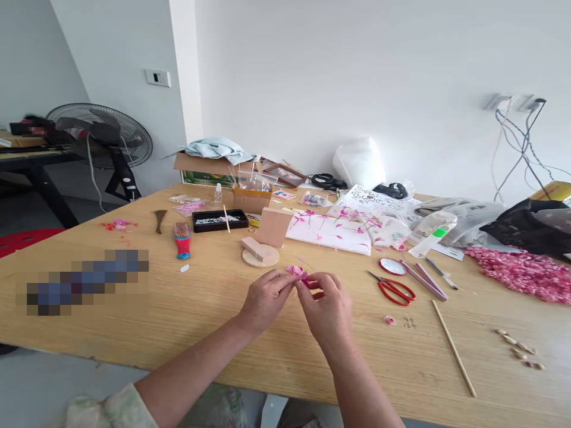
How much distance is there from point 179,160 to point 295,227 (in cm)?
60.6

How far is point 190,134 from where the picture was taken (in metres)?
1.072

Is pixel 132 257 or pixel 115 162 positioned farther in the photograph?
pixel 115 162

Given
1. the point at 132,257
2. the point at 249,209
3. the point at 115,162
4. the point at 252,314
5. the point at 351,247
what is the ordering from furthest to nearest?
the point at 115,162
the point at 249,209
the point at 351,247
the point at 132,257
the point at 252,314

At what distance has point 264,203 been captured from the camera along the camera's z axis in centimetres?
66.0

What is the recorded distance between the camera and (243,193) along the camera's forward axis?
2.098 ft

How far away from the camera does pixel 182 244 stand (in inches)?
18.50

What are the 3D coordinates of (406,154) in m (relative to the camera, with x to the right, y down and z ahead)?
(0.721, -0.475, 1.134)

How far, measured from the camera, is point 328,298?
0.258 metres

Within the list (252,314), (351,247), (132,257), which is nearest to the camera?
(252,314)

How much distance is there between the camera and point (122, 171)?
98.9 cm

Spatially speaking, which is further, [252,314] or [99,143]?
[99,143]

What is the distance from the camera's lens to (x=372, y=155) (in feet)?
3.698

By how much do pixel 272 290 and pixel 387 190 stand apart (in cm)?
108.6

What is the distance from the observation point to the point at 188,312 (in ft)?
1.094

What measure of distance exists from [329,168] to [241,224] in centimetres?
89.1

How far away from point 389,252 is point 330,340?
17.62 inches

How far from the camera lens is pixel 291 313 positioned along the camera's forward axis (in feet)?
1.174

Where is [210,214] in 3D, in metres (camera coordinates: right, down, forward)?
(-0.255, 0.004, 0.621)

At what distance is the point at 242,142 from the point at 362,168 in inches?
32.47

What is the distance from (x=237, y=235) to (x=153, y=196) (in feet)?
1.433

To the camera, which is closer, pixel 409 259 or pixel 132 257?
pixel 132 257

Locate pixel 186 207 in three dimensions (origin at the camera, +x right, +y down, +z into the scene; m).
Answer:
(-0.355, -0.032, 0.655)
